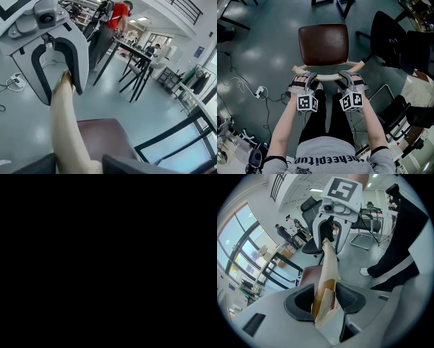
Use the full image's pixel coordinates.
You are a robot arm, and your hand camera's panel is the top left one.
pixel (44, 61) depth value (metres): 1.5
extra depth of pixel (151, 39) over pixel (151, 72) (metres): 3.6
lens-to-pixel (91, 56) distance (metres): 1.8
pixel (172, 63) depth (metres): 4.1
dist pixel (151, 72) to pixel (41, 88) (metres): 1.7
